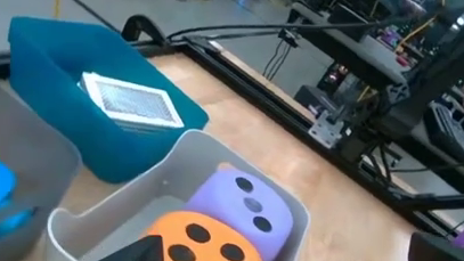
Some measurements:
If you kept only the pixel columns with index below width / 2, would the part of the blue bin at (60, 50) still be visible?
Yes.

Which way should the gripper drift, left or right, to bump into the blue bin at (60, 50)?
Left.

